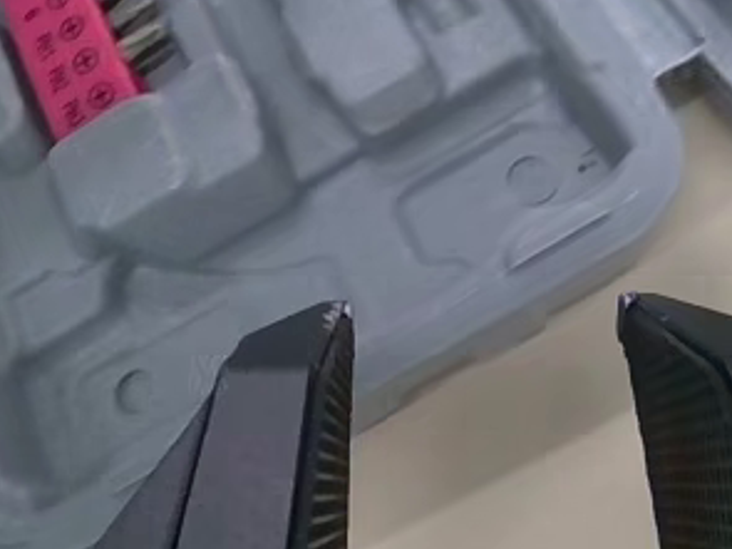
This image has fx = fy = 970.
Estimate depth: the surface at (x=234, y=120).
Looks like 0.155 metres.
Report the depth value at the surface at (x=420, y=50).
Depth: 0.150 metres.
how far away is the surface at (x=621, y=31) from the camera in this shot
0.140 metres.
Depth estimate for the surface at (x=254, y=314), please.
0.152 metres or so.
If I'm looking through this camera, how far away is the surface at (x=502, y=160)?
Estimated at 0.148 metres.
